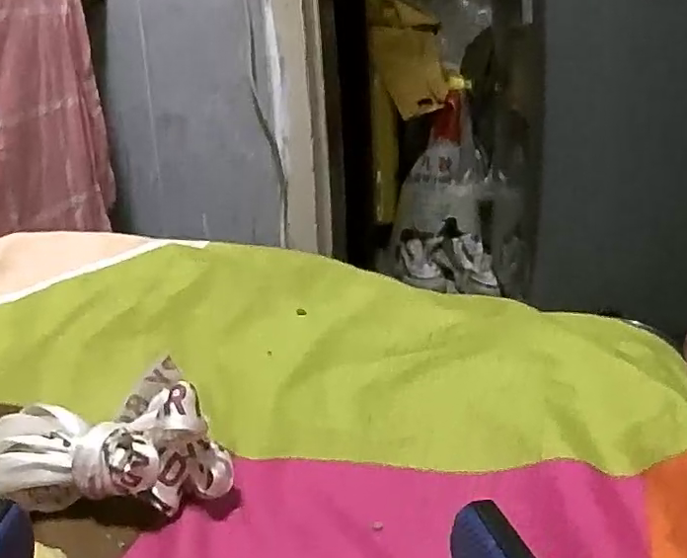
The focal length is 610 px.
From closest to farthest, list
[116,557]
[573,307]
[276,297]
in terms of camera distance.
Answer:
1. [116,557]
2. [276,297]
3. [573,307]

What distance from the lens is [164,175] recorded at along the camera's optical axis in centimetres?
74.7

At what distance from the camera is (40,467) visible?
0.172m

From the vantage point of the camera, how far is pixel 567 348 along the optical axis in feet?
0.789

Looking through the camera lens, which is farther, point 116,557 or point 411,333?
point 411,333

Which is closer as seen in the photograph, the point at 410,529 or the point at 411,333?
the point at 410,529

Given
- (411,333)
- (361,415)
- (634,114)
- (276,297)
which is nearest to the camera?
(361,415)

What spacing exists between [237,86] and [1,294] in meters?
0.448

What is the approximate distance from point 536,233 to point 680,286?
31.4 cm

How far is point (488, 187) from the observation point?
156.9 cm

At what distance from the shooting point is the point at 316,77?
706 millimetres

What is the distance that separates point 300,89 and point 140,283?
0.422 m

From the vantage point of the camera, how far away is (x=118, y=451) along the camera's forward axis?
17.2 cm

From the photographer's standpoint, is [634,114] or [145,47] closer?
[145,47]

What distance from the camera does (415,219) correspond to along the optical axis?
1.603 metres

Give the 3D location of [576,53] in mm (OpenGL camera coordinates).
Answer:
(407, 383, -931)

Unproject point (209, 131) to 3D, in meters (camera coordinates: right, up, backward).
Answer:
(-0.159, 0.183, -0.721)

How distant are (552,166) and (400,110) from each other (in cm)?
63.7

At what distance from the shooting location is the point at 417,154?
1638 millimetres

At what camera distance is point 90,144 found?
2.053 feet

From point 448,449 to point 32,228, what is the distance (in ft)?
1.582

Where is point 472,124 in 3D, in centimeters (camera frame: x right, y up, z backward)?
(35.4, 41.3, -157.7)

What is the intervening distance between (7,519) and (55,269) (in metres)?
0.292
